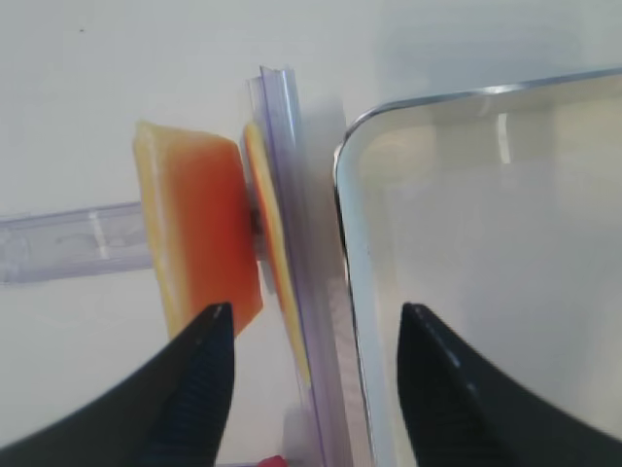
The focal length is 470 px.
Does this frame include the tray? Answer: yes
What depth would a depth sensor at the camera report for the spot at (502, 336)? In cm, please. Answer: 22.9 cm
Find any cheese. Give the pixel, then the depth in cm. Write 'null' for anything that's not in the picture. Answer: (199, 229), 16.3 cm
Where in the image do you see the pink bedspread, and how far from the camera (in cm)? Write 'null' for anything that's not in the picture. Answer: null
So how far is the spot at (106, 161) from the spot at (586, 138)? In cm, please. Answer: 22.7 cm
